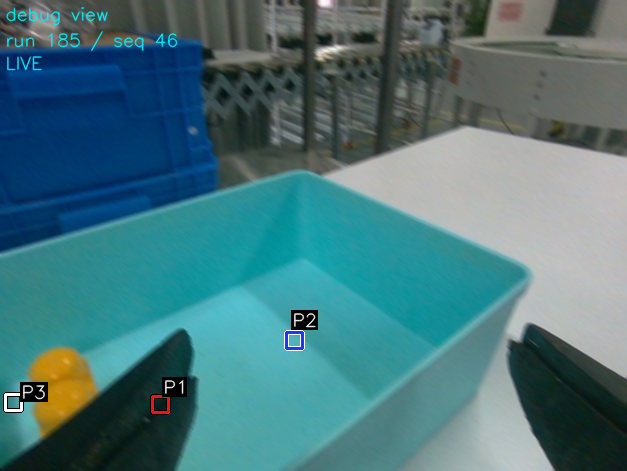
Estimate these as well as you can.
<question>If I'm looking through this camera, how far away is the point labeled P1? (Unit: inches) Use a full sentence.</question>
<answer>Seen from the camera, the point labeled P1 lies at a depth of 3.3 inches.</answer>
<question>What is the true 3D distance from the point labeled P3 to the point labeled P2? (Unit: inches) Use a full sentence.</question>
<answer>The estimated distance from the point labeled P2 to the point labeled P3 is 7.9 inches.</answer>
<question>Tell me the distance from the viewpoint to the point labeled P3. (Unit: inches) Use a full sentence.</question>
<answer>The camera sees the point labeled P3 at a depth of 10.8 inches.</answer>
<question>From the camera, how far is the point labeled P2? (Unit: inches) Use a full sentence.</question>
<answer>From the viewpoint of this photo, the point labeled P2 is 12.7 inches away.</answer>
